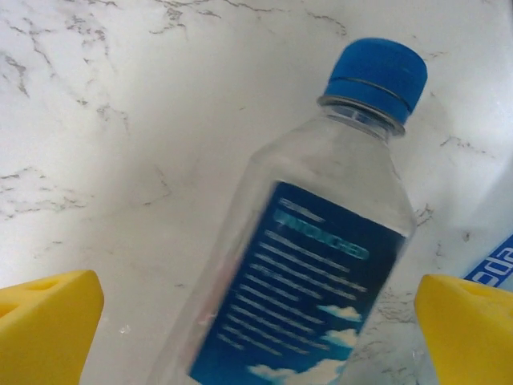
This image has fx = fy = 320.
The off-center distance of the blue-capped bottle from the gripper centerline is 0.4 centimetres to the right.
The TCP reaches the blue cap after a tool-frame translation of 3.5 centimetres to the right, 5.8 centimetres up and 2.9 centimetres forward.
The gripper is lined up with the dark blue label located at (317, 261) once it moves 1.6 centimetres to the right and 1.4 centimetres up.
